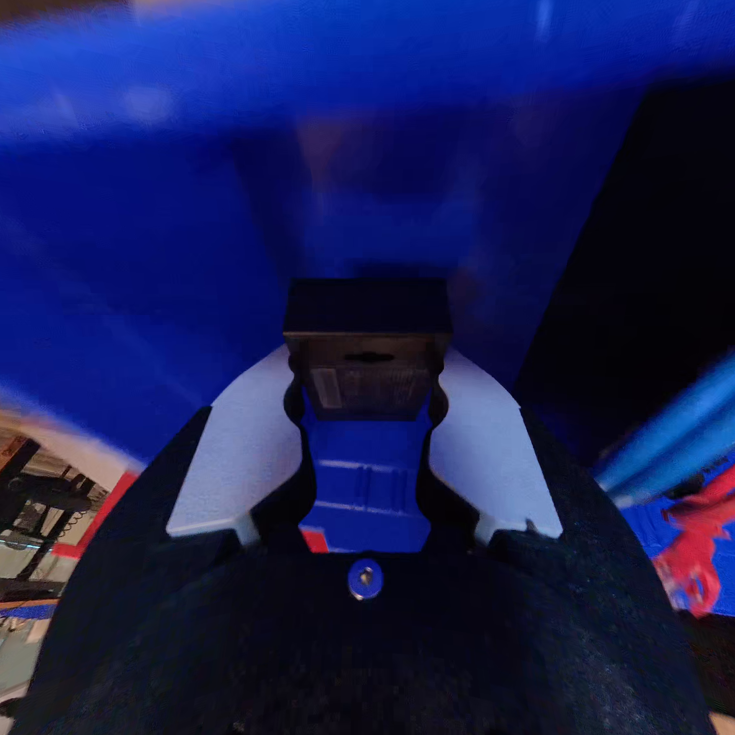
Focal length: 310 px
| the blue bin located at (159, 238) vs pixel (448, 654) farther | the blue bin located at (159, 238) |
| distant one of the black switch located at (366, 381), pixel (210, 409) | the black switch located at (366, 381) |
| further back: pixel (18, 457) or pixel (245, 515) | pixel (18, 457) |
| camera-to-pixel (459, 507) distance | 66mm |
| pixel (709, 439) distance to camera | 65mm |
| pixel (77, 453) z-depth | 380mm |
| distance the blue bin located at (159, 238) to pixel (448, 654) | 116mm |
